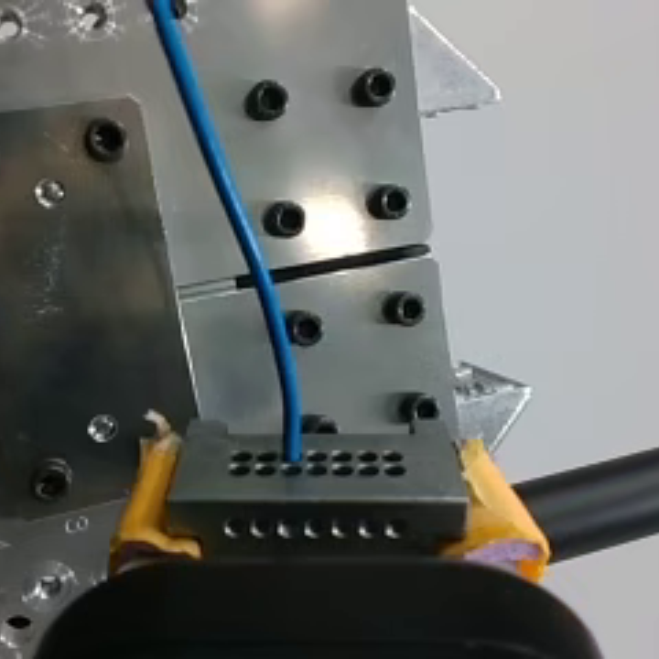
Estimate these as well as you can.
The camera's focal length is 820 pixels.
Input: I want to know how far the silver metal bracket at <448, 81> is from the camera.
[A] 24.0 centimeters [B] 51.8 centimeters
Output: A
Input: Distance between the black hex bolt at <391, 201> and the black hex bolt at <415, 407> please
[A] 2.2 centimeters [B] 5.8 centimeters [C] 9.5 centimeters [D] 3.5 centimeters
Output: B
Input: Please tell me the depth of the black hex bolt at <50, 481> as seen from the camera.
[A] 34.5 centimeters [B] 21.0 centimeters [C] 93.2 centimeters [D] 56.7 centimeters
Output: B
